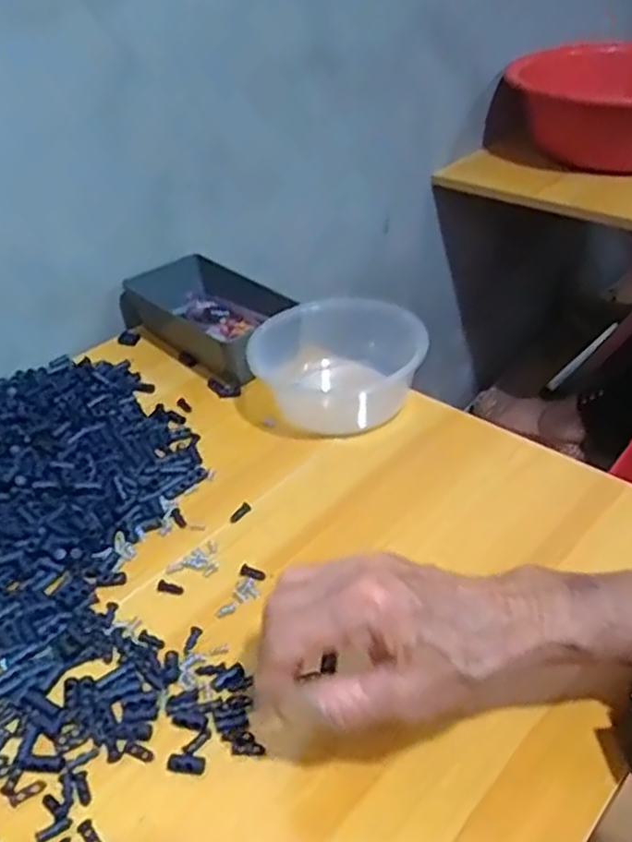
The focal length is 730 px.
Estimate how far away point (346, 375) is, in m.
0.602
